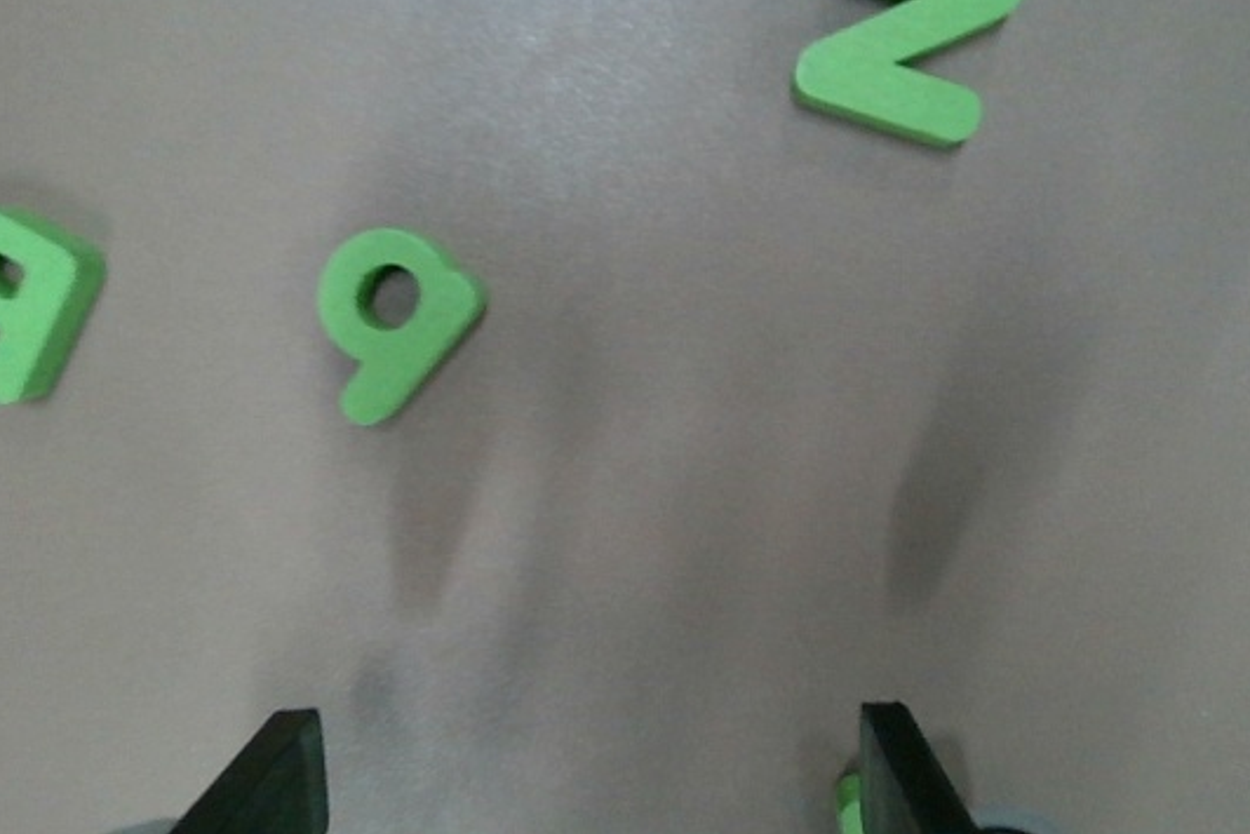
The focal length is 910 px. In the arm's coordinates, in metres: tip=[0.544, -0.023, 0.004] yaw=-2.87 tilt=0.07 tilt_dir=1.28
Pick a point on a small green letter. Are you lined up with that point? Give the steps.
Small green letter: at (3, 313)
Going straight down, the gripper lands at: (598, 691)
Error right in the picture ≈ -0.100 m
Error up in the picture ≈ 0.074 m
Picture right, in the arm's axes = (cos(yaw), sin(yaw)) = (cos(-2.87), sin(-2.87)) = (-0.963, -0.268)
Picture up, in the arm's axes = (-sin(yaw), cos(yaw)) = (0.268, -0.963)
Move = error right * picture right + error up * picture up = -0.100 * (-0.963, -0.268) + 0.074 * (0.268, -0.963) = (0.116, -0.044) m
Goal = tip + move = (0.544, -0.023) + (0.116, -0.044) = (0.660, -0.067) m
Distance to move = sqrt(0.116^2 + (-0.044)^2) = 0.124 m
Lined up (within 0.02 m)? 0.124 >= 0.02, so no
